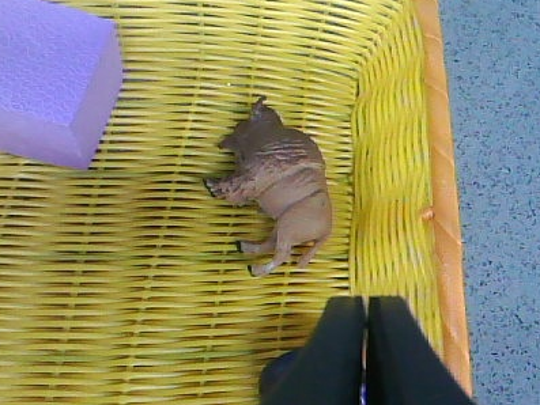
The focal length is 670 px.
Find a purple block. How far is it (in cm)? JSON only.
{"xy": [30, 82], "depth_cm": 30.9}
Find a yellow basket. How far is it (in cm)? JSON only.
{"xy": [108, 330], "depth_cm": 32.7}
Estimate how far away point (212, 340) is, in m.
0.333
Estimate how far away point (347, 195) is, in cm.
37.5
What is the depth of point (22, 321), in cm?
32.2
